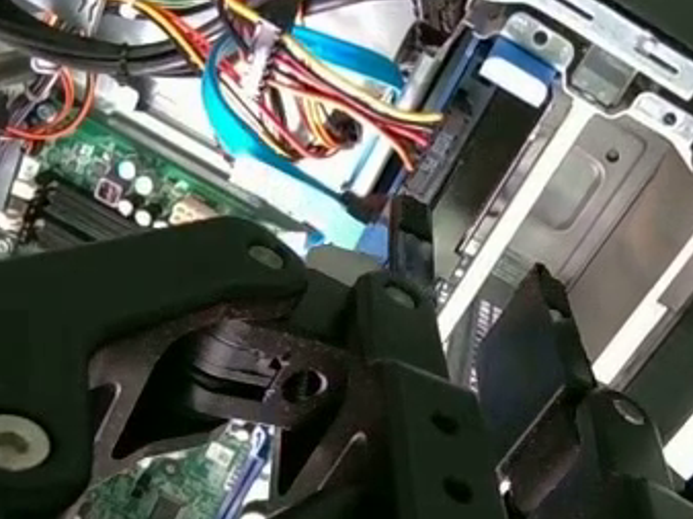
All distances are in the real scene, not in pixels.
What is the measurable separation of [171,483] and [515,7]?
1.096 feet

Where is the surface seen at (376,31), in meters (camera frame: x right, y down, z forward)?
(0.013, -0.091, 0.337)

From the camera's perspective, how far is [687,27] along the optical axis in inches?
6.62

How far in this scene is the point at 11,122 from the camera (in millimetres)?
361

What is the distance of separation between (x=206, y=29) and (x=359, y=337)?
262 millimetres

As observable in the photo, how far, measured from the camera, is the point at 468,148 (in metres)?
0.207

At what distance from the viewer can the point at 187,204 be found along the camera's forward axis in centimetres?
36.9

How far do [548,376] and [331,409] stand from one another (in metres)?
0.039

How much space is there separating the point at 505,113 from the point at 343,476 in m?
0.129

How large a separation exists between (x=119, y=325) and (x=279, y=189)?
9.9cm

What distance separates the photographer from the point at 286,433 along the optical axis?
0.362 feet

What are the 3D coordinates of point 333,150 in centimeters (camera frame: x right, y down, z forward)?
(-0.4, -4.0, 30.8)

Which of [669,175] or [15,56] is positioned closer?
[669,175]

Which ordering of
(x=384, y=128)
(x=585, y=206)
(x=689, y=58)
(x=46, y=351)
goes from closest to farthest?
(x=46, y=351), (x=689, y=58), (x=384, y=128), (x=585, y=206)

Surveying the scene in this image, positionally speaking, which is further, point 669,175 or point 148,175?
point 148,175

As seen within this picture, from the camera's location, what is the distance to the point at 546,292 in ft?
0.487

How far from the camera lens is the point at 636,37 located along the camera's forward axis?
175 mm

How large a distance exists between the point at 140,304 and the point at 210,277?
0.012m

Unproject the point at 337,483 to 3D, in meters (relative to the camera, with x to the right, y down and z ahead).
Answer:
(-0.001, 0.027, 0.097)

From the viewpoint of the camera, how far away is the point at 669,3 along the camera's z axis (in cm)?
16.7

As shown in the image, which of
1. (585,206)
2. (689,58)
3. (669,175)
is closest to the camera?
(689,58)

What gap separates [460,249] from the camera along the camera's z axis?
0.708 ft

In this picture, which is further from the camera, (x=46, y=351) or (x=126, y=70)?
(x=126, y=70)
